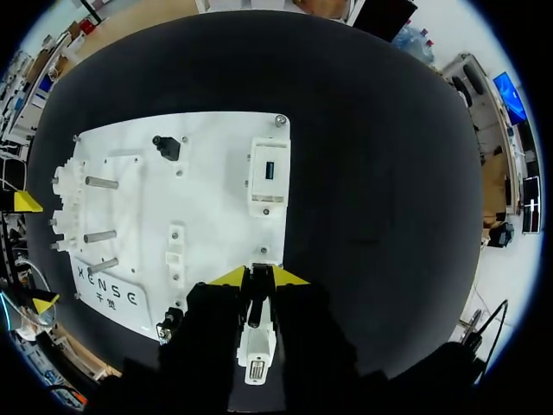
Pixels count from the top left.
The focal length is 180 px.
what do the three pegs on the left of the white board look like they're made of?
They look like they're made of bare, shiny metal.
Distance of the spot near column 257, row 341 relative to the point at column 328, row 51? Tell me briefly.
Just about 0.307m.
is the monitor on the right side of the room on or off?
It's on, showing a bright blue screen.
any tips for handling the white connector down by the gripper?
Grip the housing, keep the end clear.
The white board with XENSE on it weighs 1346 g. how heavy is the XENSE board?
1346 g
